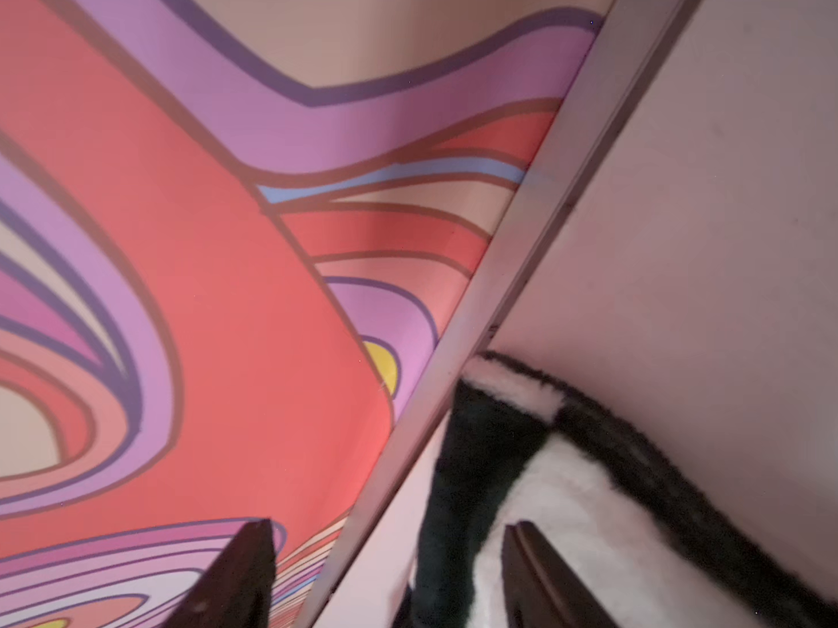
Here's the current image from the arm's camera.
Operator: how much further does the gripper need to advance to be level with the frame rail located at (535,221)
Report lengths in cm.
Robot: 8.4 centimeters
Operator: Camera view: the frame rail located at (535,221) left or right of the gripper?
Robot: right
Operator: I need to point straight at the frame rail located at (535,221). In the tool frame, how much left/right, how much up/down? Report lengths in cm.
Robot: right: 4.9 centimeters and up: 5.6 centimeters
